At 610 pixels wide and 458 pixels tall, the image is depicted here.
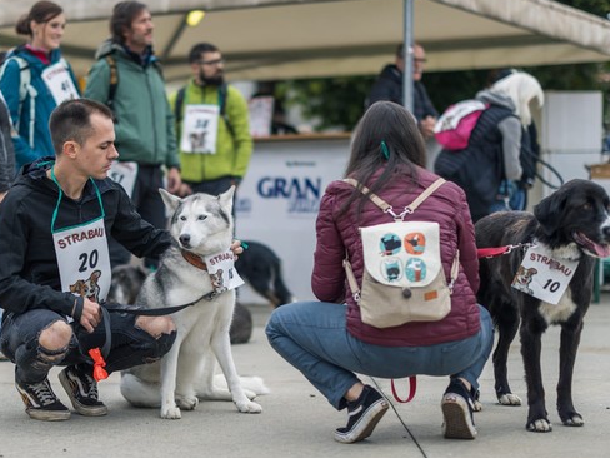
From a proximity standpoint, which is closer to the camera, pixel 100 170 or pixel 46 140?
pixel 100 170

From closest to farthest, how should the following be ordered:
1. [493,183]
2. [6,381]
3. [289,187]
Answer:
[6,381], [493,183], [289,187]

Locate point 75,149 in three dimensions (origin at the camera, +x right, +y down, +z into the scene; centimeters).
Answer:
(-95, -33, 516)

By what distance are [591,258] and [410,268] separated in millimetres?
986

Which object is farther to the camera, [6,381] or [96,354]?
[6,381]

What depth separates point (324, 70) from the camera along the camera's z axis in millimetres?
14572

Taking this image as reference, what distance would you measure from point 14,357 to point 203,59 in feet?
14.5

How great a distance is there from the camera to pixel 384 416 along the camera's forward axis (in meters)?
5.07

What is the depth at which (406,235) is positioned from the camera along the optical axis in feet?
14.4

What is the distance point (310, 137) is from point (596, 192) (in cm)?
580

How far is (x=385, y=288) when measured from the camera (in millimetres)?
4391

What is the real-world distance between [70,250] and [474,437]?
1.84 meters

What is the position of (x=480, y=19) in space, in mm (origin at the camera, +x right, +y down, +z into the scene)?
(1725, -2057, 12291)

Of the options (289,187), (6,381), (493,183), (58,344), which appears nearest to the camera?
(58,344)

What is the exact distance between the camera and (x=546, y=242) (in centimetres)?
497

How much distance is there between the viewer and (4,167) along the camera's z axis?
22.8 feet

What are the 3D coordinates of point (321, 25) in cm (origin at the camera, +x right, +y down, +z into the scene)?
(18, -213, 1306)

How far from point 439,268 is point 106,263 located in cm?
171

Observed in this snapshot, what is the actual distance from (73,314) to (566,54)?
30.7 ft

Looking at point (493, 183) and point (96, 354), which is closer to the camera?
point (96, 354)

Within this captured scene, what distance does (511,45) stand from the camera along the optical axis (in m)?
13.3

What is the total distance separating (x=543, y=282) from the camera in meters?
4.91

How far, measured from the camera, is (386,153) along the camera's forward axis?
4641 millimetres
